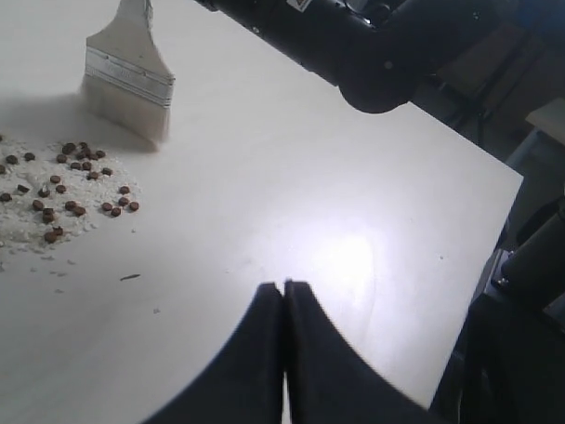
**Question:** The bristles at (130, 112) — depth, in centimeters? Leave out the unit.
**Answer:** 43.7

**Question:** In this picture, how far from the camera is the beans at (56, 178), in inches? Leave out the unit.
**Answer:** 13.9

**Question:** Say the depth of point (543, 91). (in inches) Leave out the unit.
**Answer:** 109.6

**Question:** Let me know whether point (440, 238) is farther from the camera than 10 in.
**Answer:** yep

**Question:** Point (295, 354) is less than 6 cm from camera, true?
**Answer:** nope

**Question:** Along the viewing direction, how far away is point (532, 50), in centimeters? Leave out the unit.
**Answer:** 273.0

